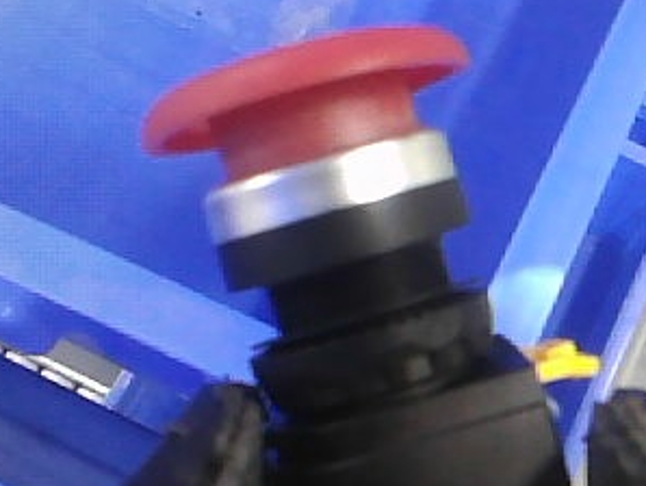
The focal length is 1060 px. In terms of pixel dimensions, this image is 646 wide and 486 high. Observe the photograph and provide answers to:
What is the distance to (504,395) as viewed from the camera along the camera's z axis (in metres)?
0.117

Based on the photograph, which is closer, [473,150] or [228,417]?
[228,417]

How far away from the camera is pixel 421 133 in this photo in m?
0.124

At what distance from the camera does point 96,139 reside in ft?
1.450

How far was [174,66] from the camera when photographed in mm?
463

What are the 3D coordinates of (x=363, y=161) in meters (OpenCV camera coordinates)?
(0.005, -0.009, 0.119)

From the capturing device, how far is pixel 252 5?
1.568 ft

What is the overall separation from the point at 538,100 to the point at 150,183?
0.551 feet

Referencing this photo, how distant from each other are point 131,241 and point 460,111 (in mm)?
149

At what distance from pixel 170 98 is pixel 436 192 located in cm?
3.3

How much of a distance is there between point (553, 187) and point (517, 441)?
144 mm

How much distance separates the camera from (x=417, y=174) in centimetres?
12.2

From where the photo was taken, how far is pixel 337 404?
0.120 metres

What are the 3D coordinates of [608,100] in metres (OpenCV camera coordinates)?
(0.071, -0.036, 0.261)

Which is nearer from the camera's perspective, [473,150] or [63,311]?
[63,311]

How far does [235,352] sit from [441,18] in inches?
11.09

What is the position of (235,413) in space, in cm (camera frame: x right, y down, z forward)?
(-0.9, 1.8, 11.7)

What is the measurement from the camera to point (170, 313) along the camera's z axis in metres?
0.236

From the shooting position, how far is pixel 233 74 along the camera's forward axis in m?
0.120

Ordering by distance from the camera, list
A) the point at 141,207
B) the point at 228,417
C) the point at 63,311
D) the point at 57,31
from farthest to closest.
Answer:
the point at 57,31
the point at 141,207
the point at 63,311
the point at 228,417

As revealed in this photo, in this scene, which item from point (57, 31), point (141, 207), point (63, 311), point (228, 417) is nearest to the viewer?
point (228, 417)

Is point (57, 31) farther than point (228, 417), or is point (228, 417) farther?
point (57, 31)
